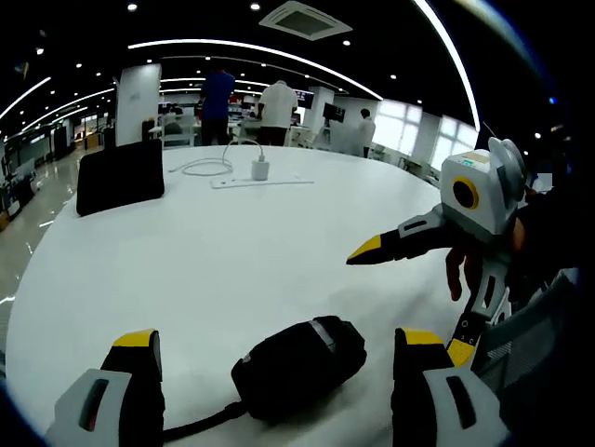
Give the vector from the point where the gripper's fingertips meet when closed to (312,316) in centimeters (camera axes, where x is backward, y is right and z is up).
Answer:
(-8.2, 2.3, -2.6)

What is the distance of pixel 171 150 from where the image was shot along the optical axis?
0.748 meters

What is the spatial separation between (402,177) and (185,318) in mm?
1371

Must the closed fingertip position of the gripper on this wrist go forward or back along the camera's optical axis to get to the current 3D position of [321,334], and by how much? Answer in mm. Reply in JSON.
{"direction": "back", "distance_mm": 26}

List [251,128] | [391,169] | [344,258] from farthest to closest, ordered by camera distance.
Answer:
[251,128] > [391,169] > [344,258]

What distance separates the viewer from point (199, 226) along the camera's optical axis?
29.5 centimetres

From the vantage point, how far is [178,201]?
0.355 metres

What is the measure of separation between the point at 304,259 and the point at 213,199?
0.231 meters

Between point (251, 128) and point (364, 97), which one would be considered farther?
point (364, 97)

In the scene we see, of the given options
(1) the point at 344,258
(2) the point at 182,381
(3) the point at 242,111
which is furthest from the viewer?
(3) the point at 242,111

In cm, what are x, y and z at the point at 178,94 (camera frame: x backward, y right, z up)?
(-436.5, -343.7, 446.8)

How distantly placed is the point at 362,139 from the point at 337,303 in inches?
71.93

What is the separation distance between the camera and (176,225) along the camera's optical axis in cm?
28.7

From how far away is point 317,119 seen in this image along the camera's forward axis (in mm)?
5626

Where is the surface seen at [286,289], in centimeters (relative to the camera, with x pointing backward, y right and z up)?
(-22.4, -0.1, -6.1)

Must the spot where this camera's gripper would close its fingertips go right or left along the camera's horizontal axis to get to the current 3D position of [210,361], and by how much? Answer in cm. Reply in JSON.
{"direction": "left", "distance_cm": 7.0}

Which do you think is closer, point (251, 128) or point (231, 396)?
point (231, 396)

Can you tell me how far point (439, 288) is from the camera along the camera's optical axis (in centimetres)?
26.1

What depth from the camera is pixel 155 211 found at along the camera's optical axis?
31.0cm

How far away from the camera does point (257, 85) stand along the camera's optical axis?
5.273 m

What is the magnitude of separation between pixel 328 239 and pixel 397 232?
0.475 ft

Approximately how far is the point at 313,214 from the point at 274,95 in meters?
2.475

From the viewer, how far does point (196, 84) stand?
173.83 inches

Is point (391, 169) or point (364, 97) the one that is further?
point (364, 97)

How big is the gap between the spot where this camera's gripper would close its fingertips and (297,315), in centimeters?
8.5

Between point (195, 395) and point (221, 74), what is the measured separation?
8.907ft

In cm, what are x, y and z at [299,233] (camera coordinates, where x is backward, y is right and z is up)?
(-32.9, 2.0, 0.5)
